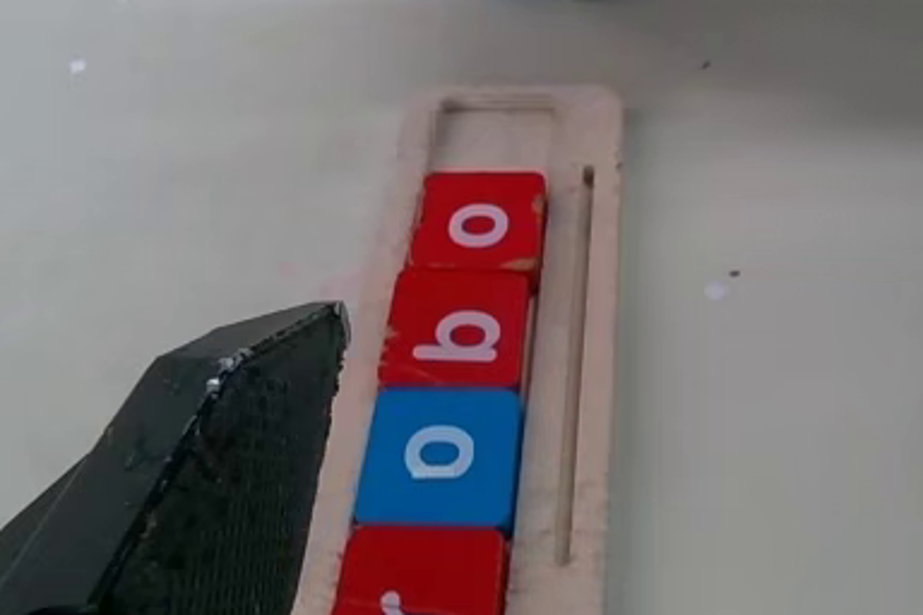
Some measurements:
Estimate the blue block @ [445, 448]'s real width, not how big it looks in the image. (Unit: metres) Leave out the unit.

0.031

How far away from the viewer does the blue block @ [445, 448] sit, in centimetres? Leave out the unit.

19.2

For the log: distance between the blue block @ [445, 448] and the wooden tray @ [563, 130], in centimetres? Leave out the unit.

9.7

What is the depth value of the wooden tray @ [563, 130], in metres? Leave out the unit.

0.253

